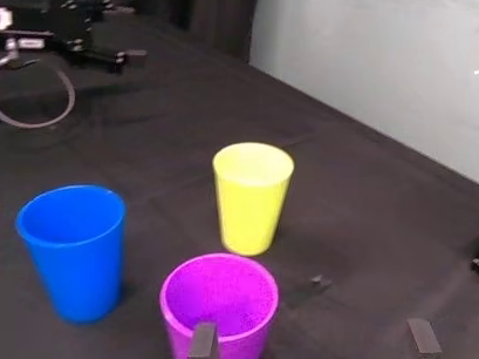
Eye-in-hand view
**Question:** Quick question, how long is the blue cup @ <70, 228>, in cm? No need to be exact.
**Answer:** approximately 9 cm

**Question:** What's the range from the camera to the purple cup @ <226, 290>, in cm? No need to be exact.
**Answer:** approximately 29 cm

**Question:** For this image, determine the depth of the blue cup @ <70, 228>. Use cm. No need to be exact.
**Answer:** approximately 33 cm

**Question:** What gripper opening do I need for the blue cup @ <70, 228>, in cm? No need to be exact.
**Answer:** approximately 5 cm

